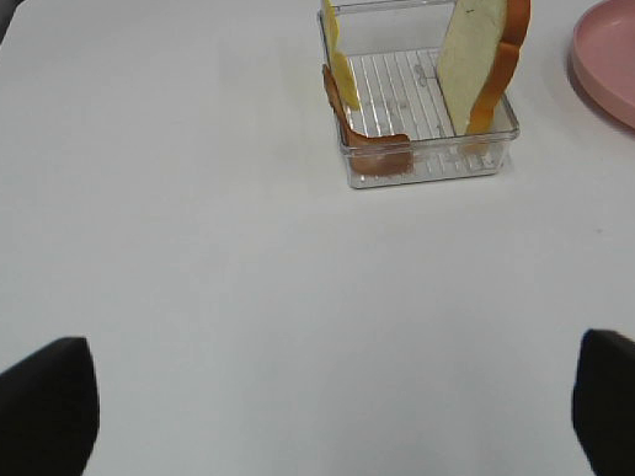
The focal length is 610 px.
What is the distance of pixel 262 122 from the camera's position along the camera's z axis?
533 millimetres

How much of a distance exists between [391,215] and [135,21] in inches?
14.53

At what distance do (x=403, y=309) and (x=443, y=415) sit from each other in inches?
2.96

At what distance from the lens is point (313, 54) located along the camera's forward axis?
1.935ft

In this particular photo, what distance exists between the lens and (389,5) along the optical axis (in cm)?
55.3

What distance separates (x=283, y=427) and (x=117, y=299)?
0.15m

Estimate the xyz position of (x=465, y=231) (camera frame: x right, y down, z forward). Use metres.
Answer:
(0.110, -0.005, 0.448)

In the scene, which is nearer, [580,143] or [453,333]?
[453,333]

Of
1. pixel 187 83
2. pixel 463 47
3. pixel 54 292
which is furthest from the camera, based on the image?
pixel 187 83

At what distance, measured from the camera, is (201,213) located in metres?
0.47

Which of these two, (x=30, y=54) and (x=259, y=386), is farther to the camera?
(x=30, y=54)

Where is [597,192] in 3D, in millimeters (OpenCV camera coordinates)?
(216, -35, 465)

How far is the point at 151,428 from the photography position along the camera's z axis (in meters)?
0.37

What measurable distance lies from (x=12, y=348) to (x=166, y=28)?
0.36 m

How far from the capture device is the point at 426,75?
56.0 cm

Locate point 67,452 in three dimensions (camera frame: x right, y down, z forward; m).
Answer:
(-0.044, 0.038, 0.111)

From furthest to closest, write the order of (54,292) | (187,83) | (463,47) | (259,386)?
1. (187,83)
2. (463,47)
3. (54,292)
4. (259,386)

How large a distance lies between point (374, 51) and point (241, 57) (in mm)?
130

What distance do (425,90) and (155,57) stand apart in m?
0.27

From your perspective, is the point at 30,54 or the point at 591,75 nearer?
the point at 591,75

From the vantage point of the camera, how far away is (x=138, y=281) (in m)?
0.43

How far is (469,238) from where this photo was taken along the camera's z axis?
0.44 meters

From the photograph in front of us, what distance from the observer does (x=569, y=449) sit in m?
0.35
